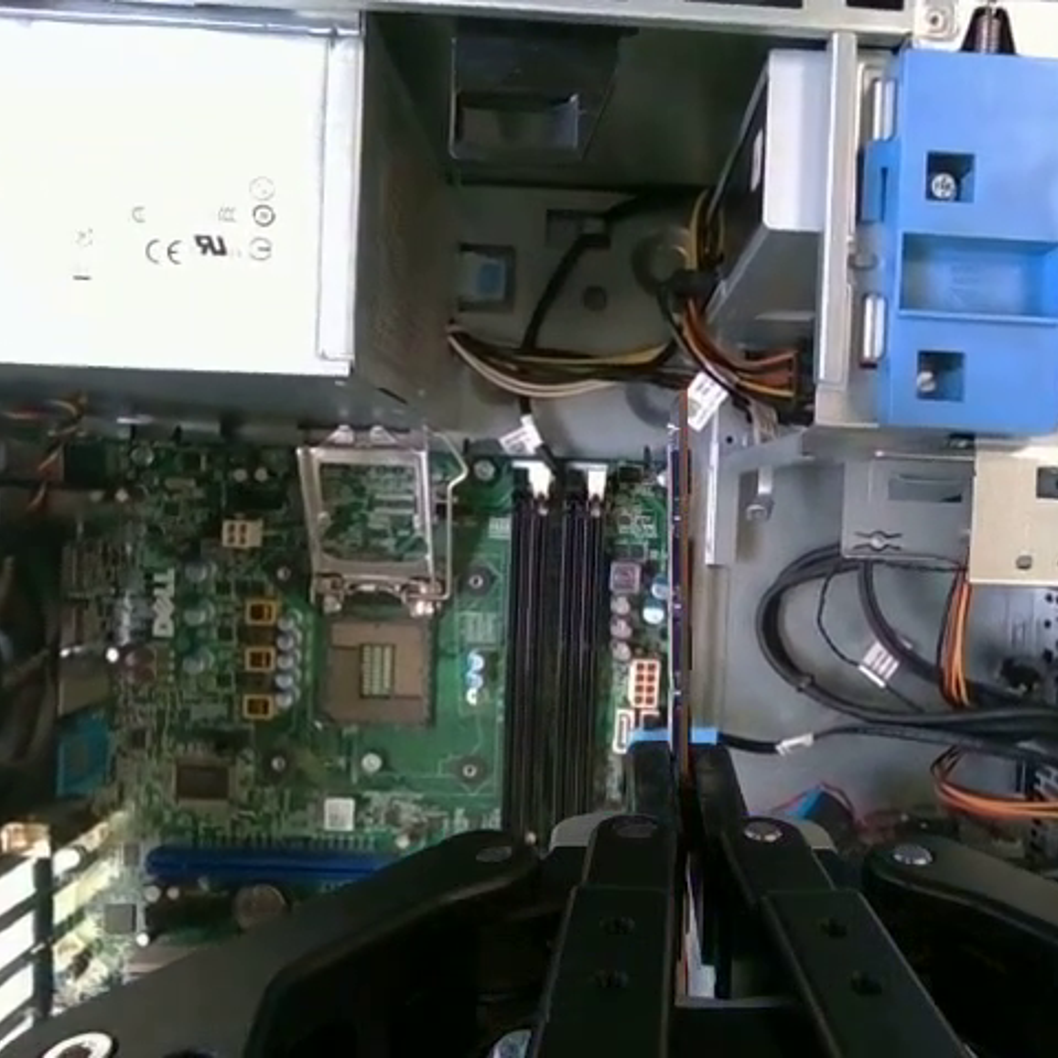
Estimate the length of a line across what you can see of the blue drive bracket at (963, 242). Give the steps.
Actual span ≈ 8.2 cm
Opposite edges: (956, 429), (972, 54)
Apparent span = √((972 − 956)² + (429 − 54)²) = 375 px
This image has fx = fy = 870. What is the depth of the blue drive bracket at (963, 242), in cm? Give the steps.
Depth = focal length × actual span / apparent span = 870 × 8.2 / 375 = 19.0 cm
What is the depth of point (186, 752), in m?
0.338
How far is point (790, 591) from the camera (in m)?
0.360
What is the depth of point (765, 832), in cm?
12.1
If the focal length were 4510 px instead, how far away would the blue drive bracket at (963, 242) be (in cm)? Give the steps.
Depth = focal length × actual span / apparent span = 4510 × 8.2 / 375 = 98.6 cm
